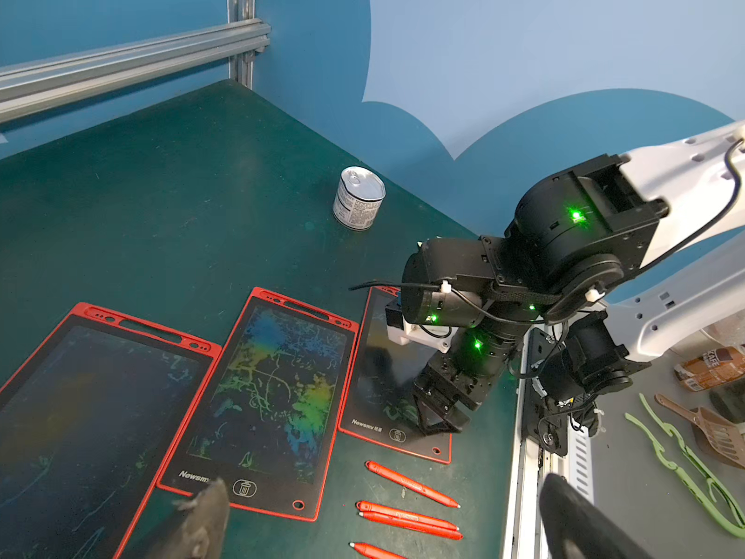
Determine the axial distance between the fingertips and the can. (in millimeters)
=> Roughly 429 millimetres.
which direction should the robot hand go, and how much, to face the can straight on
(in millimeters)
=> 41 millimetres left, 3 millimetres up.
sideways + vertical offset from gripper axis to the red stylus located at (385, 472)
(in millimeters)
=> 1 millimetre right, 216 millimetres down.
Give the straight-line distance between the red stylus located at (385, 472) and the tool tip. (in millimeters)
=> Roughly 270 millimetres.
